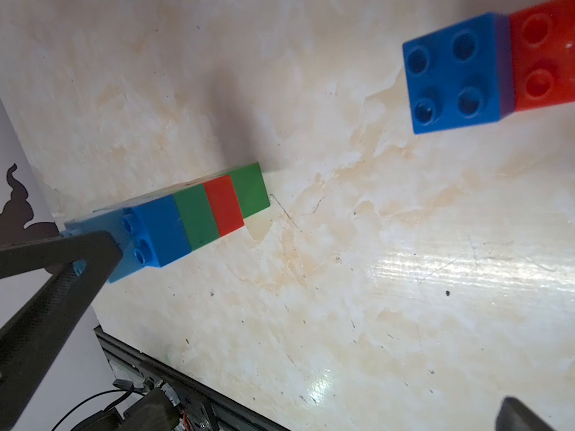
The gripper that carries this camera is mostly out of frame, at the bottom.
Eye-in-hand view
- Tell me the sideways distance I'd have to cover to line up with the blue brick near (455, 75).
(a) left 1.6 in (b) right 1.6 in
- b
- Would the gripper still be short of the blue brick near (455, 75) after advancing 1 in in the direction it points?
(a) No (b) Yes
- b
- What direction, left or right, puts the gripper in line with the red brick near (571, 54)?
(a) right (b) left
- a
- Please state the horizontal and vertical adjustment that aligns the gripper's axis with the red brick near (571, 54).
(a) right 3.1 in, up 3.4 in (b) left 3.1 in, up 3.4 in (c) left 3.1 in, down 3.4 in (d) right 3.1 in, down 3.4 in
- a
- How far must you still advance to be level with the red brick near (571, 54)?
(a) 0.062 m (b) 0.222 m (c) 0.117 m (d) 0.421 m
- a
